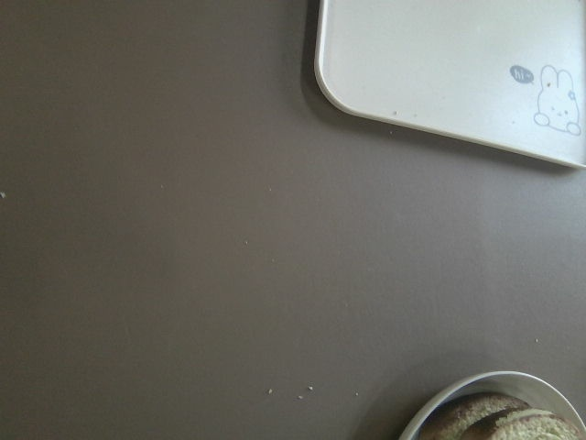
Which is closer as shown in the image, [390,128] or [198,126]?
[198,126]

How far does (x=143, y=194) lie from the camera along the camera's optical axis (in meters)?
0.266

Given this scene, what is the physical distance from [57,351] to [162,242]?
0.274 feet

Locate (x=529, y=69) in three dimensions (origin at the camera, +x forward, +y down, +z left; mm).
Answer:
(396, -143, -220)

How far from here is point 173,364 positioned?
0.849ft

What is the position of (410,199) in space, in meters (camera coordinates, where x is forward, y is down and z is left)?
(0.333, -0.018, -0.092)

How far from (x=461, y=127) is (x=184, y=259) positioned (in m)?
0.250

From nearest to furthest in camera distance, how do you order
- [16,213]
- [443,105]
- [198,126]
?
[16,213]
[198,126]
[443,105]

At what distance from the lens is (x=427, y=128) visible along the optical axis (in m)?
0.345

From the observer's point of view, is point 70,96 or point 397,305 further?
point 397,305

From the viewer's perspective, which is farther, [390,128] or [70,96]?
[390,128]

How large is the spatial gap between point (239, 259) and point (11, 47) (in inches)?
7.36

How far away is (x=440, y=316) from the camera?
0.329m

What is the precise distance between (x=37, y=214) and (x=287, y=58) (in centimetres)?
19.5

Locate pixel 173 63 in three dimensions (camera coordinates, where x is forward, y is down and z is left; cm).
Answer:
(28.3, -10.6, 8.0)

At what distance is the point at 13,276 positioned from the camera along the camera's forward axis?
0.236m

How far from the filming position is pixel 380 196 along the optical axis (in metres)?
0.324

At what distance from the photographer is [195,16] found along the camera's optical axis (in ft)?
0.961

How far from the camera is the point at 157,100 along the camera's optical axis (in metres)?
0.277

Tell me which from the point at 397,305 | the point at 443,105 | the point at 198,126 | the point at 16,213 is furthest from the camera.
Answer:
the point at 443,105

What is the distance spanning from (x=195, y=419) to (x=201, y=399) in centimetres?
1.2

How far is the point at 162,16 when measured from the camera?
28.5 cm

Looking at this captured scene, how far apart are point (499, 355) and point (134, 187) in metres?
0.305
